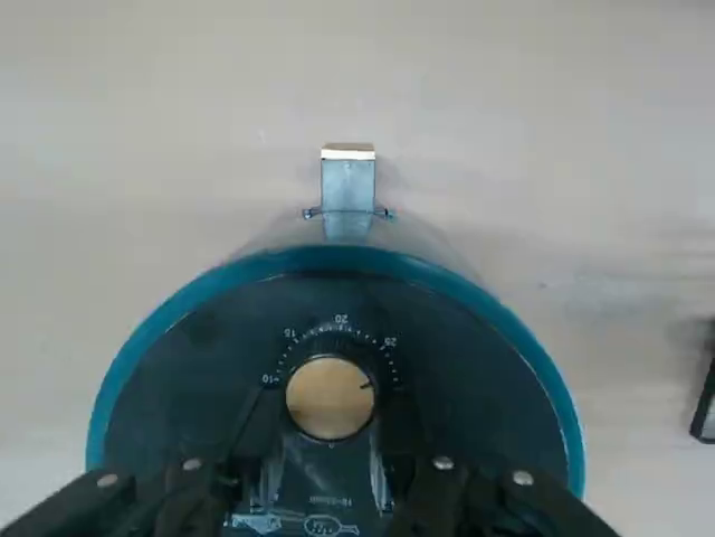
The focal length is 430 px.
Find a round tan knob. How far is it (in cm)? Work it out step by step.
Pixel: (326, 393)
Opposite edges: (299, 367), (360, 428)
Size in the image = √((360 - 299)² + (428 - 367)²) = 86 px
Real size ≈ 3.0 cm
Distance from the camera = focal length · real size / size in the image = 430 · 3.0 / 86 = 15.0 cm
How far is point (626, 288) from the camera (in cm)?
42.7
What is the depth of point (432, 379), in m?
0.17
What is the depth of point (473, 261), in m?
0.42
